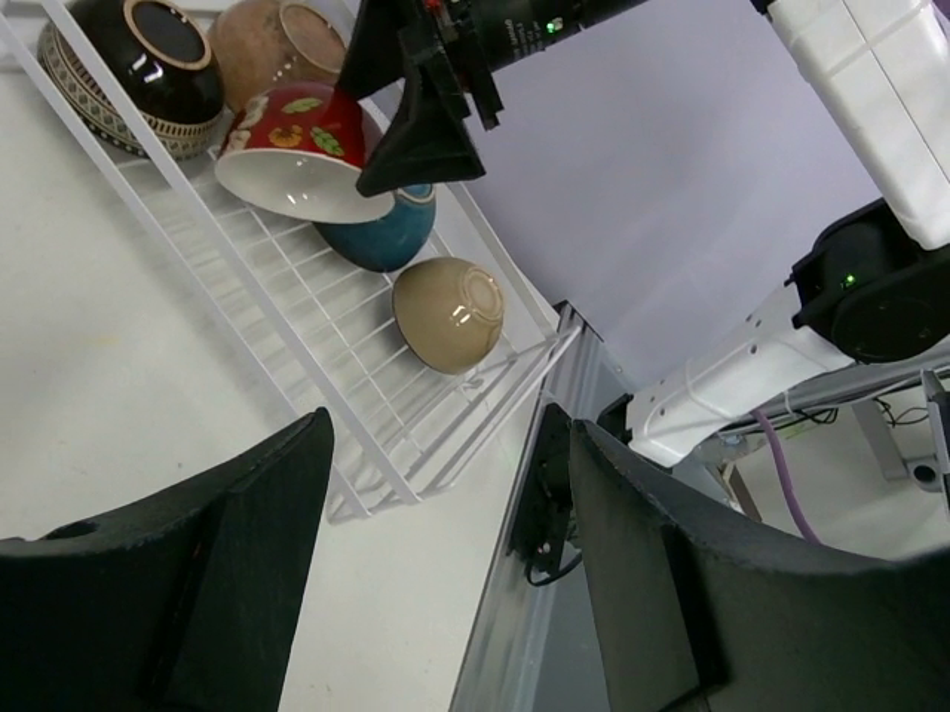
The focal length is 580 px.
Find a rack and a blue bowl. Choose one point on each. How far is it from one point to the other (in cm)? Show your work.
Rack: pixel (308, 318), depth ≈ 49.8 cm
Blue bowl: pixel (380, 245), depth ≈ 48.5 cm
Offset across the image ≈ 8.8 cm
Depth offset = 49.8 − 48.5 = 1.3 cm
Distance = √(offset across the image² + depth offset²) = √(8.8² + 1.3²) = 8.9 cm
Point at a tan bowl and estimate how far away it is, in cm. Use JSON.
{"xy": [269, 43], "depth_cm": 43.9}
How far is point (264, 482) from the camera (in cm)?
10.2
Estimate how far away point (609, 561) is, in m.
0.11
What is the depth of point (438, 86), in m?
0.28
